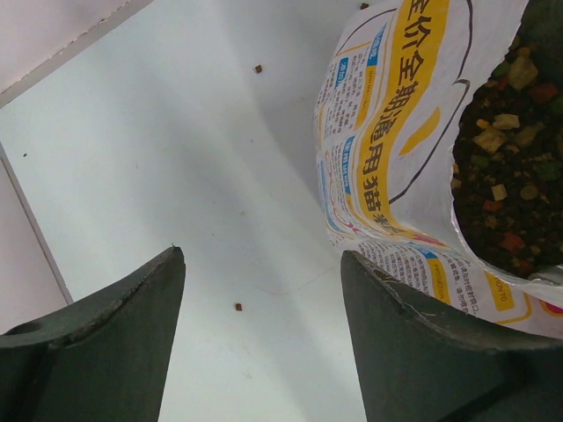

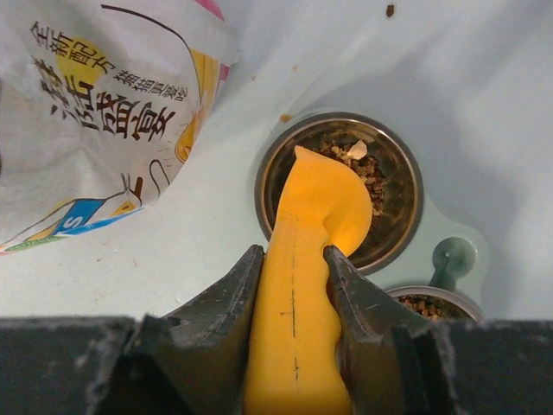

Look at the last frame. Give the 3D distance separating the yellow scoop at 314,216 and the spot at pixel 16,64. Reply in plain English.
Going straight from the yellow scoop at 314,216 to the spot at pixel 16,64 covers 11.4 cm.
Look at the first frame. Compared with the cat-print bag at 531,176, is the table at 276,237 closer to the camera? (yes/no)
No
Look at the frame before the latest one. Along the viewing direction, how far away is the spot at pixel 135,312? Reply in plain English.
The camera depth at the spot at pixel 135,312 is 9.2 cm.
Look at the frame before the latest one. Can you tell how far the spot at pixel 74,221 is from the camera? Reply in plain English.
The spot at pixel 74,221 lies at roughly 48.2 cm from the camera.
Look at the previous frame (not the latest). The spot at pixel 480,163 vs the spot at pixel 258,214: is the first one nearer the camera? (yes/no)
Yes
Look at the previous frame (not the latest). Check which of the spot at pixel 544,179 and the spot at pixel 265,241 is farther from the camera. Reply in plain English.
Out of the spot at pixel 544,179 and the spot at pixel 265,241, the one further from the camera is the spot at pixel 265,241.
